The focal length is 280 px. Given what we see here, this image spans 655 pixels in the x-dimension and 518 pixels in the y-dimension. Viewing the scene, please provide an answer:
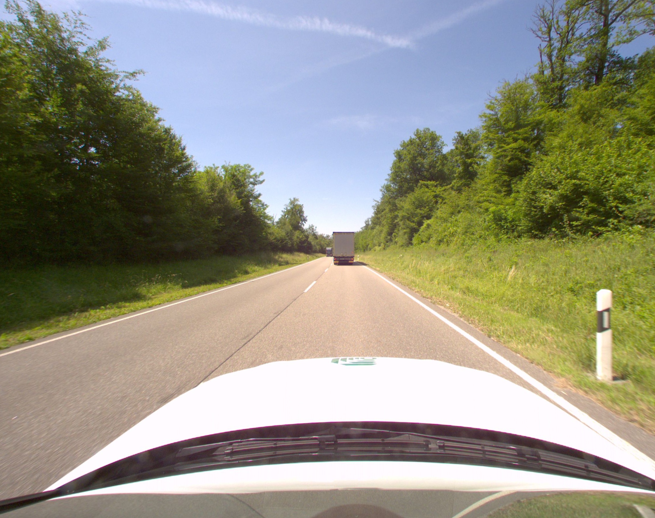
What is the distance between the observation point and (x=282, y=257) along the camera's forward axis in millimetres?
45689

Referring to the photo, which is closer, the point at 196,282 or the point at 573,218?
the point at 573,218

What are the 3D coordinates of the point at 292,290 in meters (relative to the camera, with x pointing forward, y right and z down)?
(11.73, -1.36, 1.28)

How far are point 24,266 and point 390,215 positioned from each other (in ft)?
199

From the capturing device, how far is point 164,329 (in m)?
6.24

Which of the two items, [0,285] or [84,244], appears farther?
[84,244]

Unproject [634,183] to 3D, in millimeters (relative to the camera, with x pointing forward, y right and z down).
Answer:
(9640, 11676, -2810)

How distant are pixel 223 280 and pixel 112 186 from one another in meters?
7.83

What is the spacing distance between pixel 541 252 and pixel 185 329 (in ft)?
45.2

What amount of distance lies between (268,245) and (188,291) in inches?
1504

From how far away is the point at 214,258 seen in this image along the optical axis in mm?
26362

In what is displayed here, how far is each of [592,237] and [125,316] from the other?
16114 millimetres

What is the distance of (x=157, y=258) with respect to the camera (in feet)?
66.5

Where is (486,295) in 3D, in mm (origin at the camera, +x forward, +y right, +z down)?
(8725, 5187, 1182)

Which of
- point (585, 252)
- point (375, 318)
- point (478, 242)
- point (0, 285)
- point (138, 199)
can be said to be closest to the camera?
point (375, 318)

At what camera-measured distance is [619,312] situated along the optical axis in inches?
182

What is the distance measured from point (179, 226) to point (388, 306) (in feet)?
63.9

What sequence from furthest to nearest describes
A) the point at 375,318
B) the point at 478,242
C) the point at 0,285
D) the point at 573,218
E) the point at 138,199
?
the point at 478,242
the point at 138,199
the point at 573,218
the point at 0,285
the point at 375,318

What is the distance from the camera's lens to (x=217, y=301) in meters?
9.58

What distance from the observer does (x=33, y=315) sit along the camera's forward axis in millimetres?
7834

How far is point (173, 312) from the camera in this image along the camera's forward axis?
8.22 m

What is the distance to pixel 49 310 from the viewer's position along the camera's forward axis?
835 cm

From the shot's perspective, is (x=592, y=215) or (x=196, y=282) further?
(x=196, y=282)
